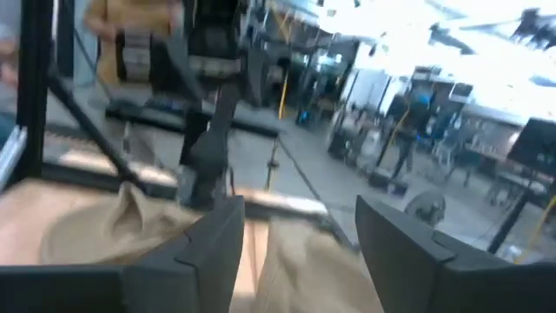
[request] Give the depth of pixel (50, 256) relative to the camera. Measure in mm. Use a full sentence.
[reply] Along the camera's viewing axis, pixel (50, 256) is 425 millimetres out.
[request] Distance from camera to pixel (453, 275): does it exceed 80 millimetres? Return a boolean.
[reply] false
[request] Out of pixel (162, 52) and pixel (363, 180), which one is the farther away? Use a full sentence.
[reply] Seen from the camera, of pixel (162, 52) and pixel (363, 180) the further one is pixel (363, 180).
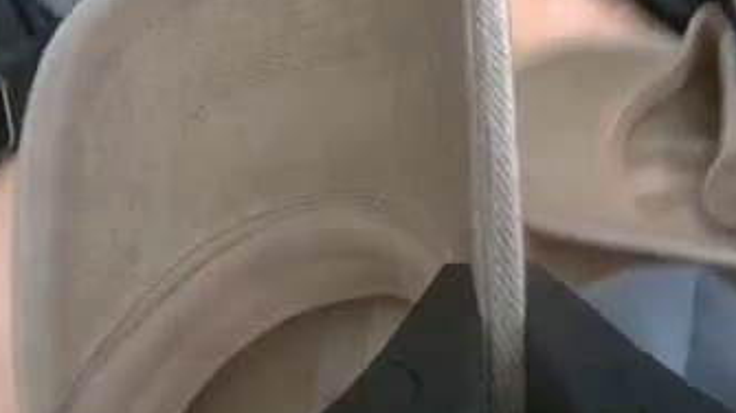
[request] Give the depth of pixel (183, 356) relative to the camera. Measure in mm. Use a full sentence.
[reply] Along the camera's viewing axis, pixel (183, 356) is 180 millimetres out.
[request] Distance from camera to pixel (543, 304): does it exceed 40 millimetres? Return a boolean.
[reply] true
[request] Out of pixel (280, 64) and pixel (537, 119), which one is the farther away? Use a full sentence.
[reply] Seen from the camera, of pixel (280, 64) and pixel (537, 119) the further one is pixel (537, 119).
